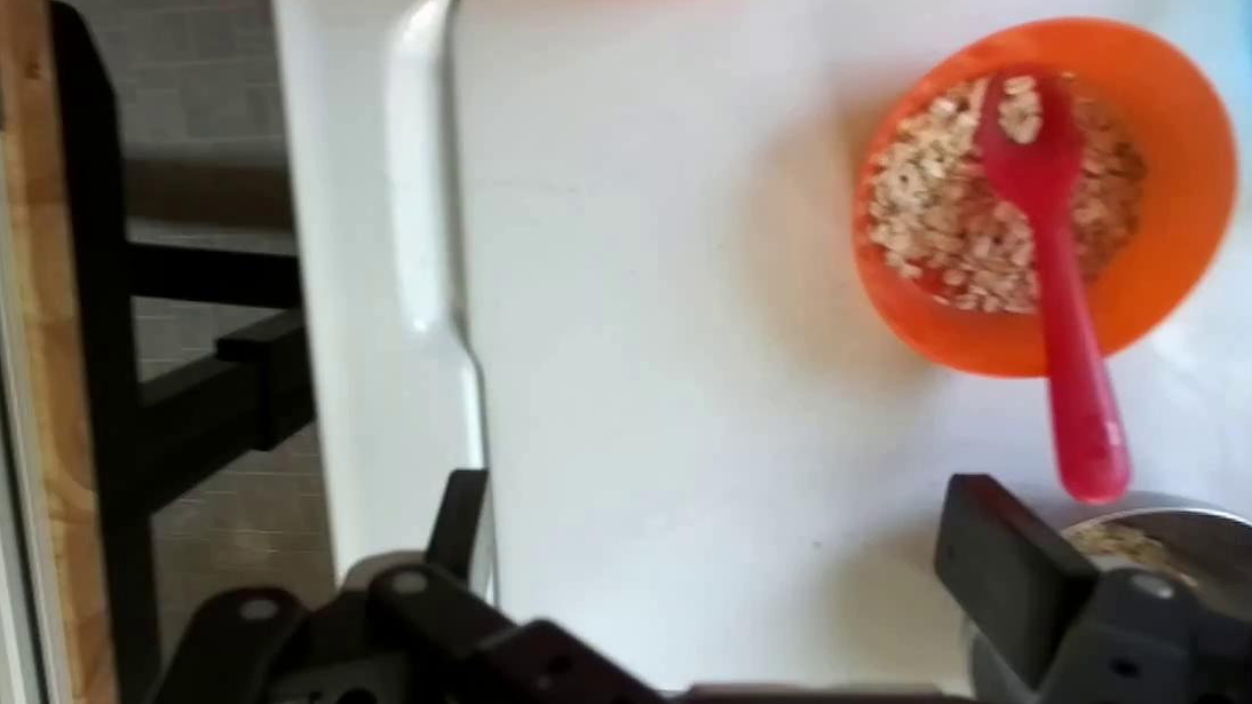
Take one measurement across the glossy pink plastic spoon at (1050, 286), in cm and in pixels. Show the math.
Actual span ≈ 13.0 cm
Opposite edges: (1028, 143), (1085, 502)
Span in pixels = √((1085 - 1028)² + (502 - 143)²) = 363 px
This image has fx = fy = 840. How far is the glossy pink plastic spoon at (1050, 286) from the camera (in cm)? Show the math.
Depth = focal length · actual span / span in pixels = 840 · 13.0 / 363 = 30.1 cm
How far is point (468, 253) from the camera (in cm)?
38.0
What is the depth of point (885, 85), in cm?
32.7
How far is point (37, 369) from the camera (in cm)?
45.0
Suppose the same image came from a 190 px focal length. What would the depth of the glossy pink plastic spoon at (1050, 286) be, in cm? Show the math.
Depth = focal length · actual span / span in pixels = 190 · 13.0 / 363 = 6.8 cm
